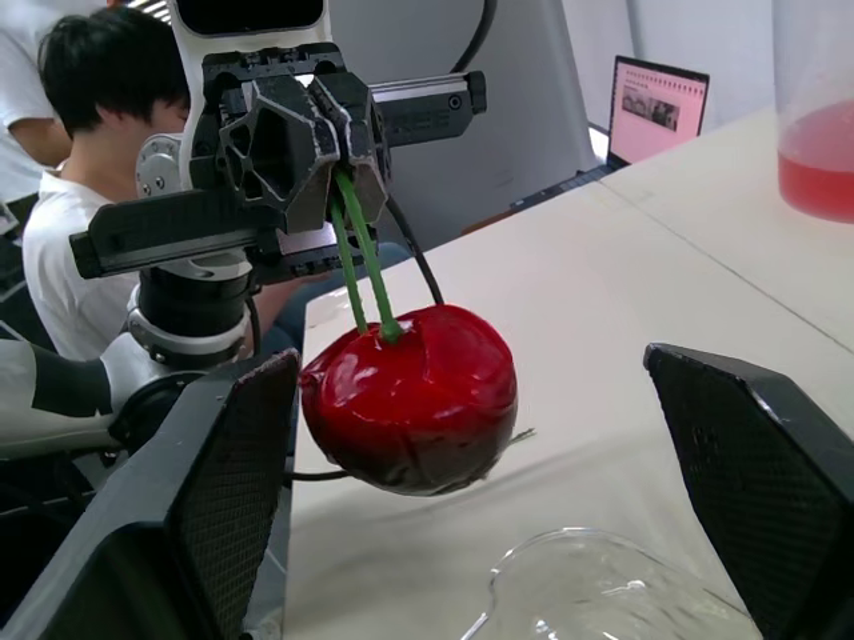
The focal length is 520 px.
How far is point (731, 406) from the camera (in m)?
0.074
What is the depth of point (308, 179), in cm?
9.3
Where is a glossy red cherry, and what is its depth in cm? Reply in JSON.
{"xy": [407, 398], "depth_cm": 8.2}
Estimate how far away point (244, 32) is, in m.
0.154
